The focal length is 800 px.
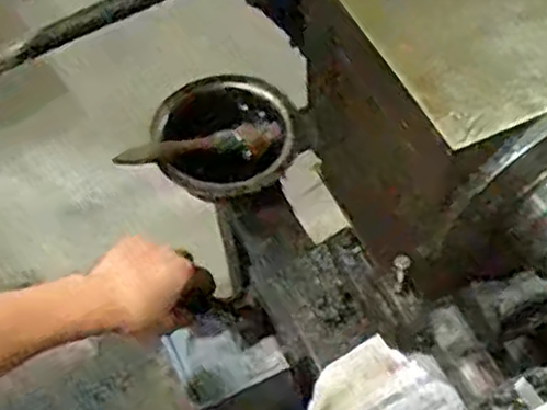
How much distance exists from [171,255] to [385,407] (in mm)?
210

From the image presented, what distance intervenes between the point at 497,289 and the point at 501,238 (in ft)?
0.16

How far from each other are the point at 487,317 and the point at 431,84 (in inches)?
8.29

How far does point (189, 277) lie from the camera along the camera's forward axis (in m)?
0.67

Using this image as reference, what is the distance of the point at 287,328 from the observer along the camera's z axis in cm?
71.6

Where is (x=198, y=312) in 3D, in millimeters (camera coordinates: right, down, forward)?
(-65, 94, 699)

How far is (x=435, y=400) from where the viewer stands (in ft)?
1.96

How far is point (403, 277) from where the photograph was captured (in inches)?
20.37

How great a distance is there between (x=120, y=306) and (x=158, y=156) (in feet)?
0.49

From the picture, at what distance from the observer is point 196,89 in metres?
0.77

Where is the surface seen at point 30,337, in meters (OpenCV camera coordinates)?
(-0.169, 0.092, 0.558)

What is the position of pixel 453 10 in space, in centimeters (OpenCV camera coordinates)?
(10.2, -11.0, 45.4)

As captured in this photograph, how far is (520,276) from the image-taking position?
1.845 ft

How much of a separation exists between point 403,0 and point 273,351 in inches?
14.50

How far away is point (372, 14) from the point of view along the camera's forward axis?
438mm

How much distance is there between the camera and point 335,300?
0.69 meters

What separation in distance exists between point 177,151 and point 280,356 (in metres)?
0.20

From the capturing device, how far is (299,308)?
0.70 metres
